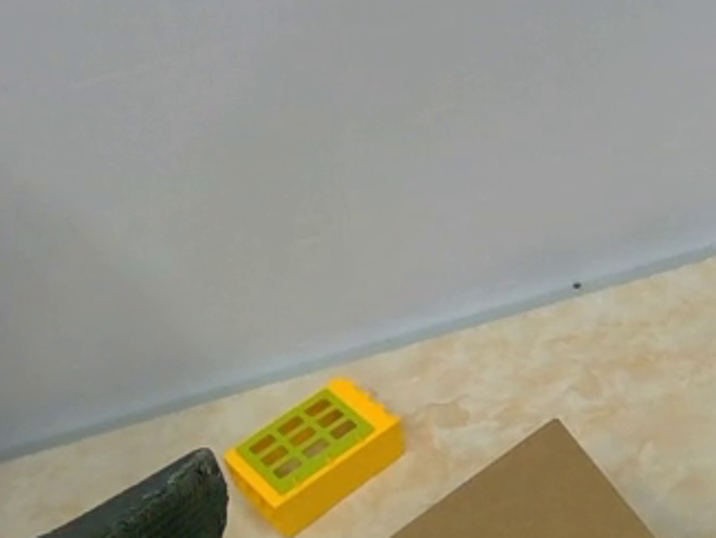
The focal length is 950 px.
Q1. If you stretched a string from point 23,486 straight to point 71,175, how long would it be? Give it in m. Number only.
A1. 0.221

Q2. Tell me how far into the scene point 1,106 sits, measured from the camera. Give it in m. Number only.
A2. 0.601

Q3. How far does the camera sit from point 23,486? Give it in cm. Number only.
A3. 68.6

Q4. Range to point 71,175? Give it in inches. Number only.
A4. 24.9

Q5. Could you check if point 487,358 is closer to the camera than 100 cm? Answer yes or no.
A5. Yes

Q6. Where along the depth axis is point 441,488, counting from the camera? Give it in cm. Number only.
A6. 60.4

